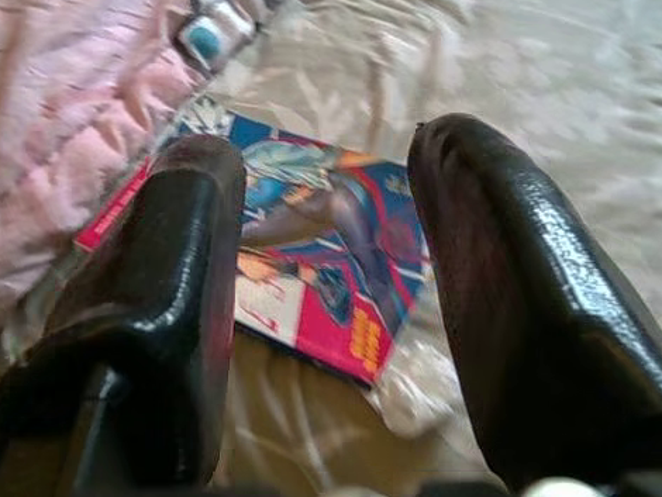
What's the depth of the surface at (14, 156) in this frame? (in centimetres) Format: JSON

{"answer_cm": 37.1}

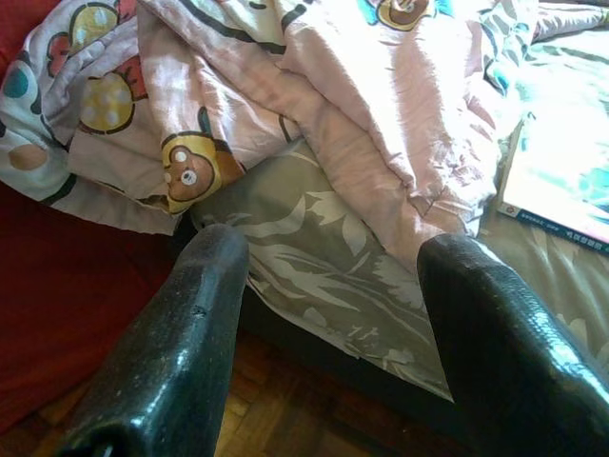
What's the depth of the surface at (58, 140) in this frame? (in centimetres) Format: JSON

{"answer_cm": 42.2}

